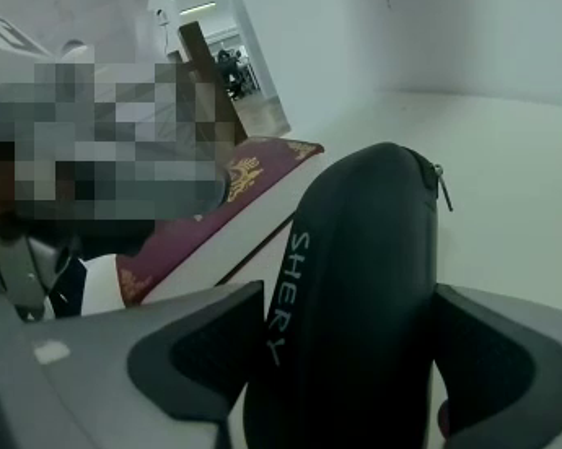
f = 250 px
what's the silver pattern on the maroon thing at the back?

the pattern is gold, not silver

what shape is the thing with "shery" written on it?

long with a rounded top

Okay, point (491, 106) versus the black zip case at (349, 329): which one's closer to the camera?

The black zip case at (349, 329)

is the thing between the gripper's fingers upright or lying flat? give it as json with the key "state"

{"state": "upright"}

